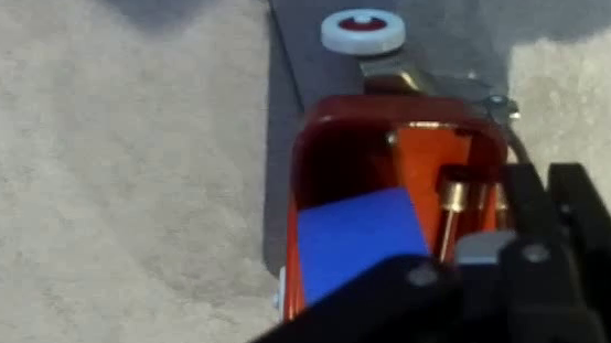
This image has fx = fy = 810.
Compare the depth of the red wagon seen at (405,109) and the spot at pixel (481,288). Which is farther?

the red wagon seen at (405,109)

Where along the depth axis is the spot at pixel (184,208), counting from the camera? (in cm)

approx. 26.4 cm

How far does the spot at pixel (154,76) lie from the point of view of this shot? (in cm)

approx. 24.0 cm

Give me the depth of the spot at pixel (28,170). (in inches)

approx. 10.7 in

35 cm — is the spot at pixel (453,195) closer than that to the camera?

yep

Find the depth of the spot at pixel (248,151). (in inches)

approx. 9.7 in

